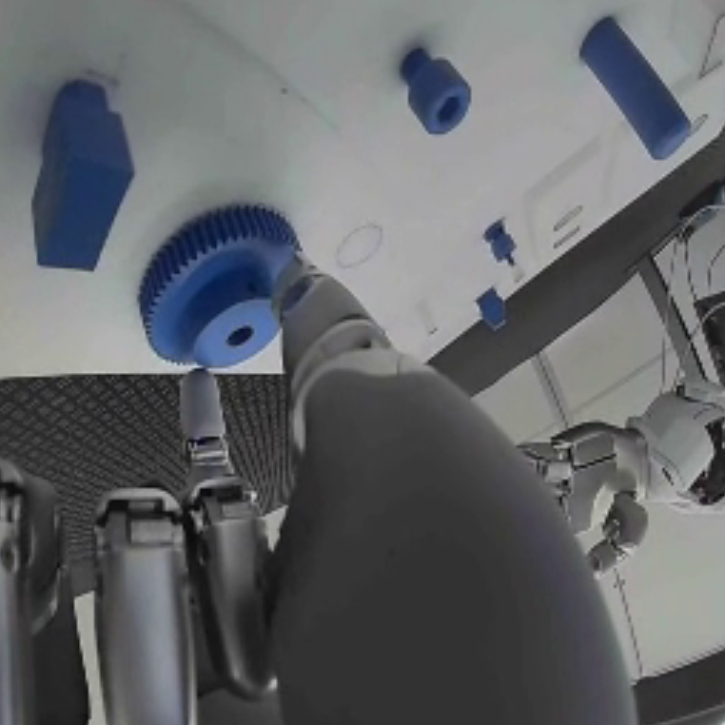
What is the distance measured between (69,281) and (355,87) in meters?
0.097

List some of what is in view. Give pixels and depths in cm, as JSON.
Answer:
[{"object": "blue block", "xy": [81, 169], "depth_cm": 5.2}]

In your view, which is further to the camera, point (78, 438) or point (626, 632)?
point (626, 632)

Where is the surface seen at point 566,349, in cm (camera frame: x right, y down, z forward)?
(80.3, -6.5, 144.1)

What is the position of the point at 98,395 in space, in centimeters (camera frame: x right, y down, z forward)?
(-12.4, 0.8, 15.6)

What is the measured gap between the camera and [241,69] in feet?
0.270

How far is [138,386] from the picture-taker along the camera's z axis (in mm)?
174

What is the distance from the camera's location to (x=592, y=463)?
0.291m

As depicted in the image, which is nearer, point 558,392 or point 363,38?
point 363,38

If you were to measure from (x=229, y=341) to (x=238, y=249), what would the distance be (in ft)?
0.104

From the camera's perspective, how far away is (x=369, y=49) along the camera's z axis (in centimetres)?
9.6

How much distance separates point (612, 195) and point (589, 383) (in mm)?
1324

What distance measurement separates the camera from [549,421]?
57.85 inches

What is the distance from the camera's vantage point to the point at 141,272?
0.114 meters

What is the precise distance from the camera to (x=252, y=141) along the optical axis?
0.102 m

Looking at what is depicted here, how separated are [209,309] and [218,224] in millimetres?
22

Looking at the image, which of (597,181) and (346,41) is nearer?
(346,41)

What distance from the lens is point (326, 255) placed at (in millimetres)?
172
